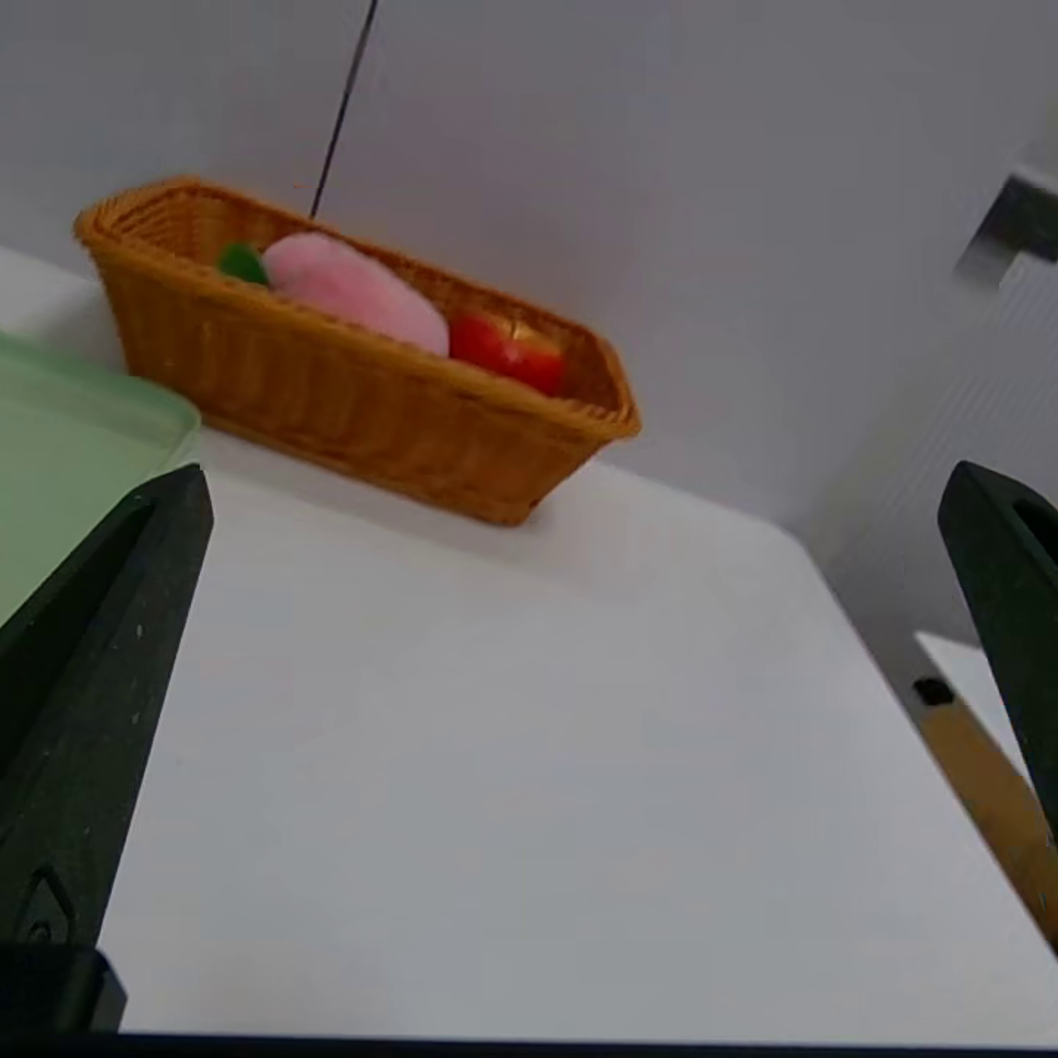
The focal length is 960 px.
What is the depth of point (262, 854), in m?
0.272
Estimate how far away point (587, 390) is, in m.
0.574
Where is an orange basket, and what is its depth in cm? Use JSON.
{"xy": [348, 376], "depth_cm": 47.5}
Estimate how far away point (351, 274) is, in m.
0.467
